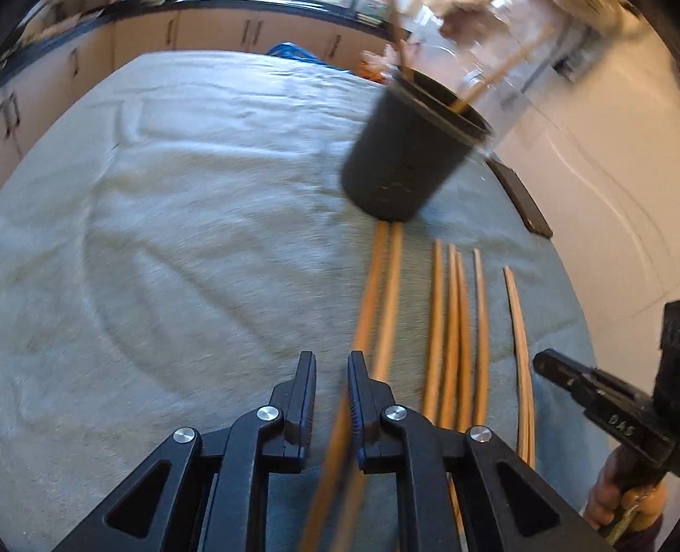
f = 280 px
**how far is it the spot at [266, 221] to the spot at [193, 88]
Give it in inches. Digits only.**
9.1

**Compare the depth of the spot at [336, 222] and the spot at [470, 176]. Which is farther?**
spot at [470, 176]

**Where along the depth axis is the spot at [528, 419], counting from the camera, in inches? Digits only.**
5.9

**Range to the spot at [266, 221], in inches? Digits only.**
6.5

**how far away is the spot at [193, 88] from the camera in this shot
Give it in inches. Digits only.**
9.0

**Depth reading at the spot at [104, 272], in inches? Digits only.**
4.3

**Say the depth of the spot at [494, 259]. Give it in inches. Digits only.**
9.5

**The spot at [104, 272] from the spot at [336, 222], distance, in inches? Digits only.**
5.9

